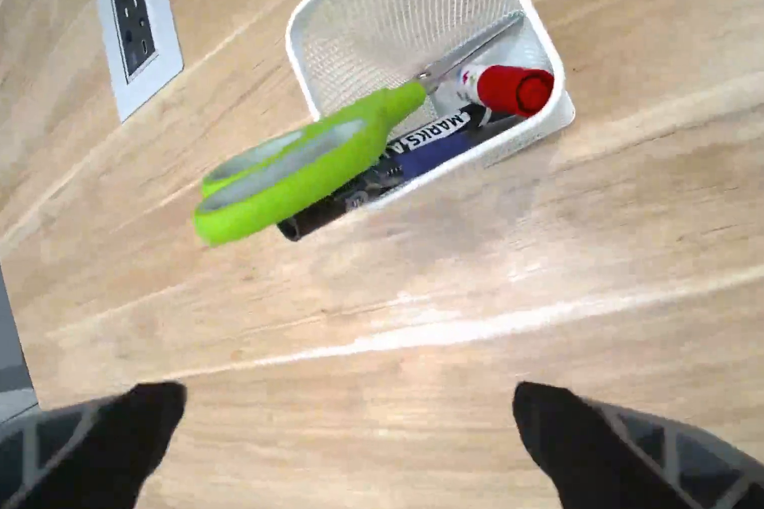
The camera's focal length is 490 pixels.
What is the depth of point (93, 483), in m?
0.08
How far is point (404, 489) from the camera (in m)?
0.35
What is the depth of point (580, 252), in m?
0.26
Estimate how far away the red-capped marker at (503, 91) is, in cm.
18.0
